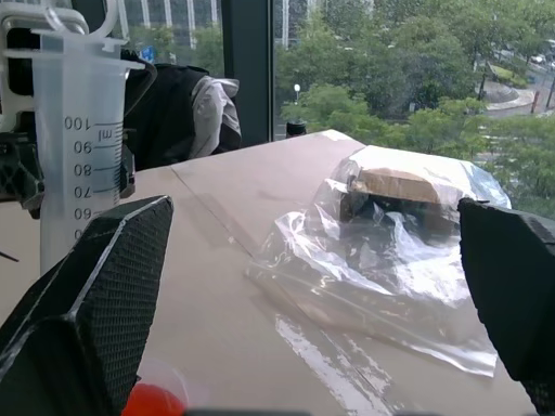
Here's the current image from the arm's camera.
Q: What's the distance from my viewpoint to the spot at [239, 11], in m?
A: 0.984 m, roughly.
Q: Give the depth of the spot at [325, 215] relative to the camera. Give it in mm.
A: I'd estimate 492 mm.
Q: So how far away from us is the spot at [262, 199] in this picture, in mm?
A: Approximately 596 mm.
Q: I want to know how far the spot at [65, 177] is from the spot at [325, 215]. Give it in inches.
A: Best guess: 12.6 in.
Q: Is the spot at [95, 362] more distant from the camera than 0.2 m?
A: Nope
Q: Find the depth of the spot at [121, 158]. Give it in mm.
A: Roughly 246 mm.
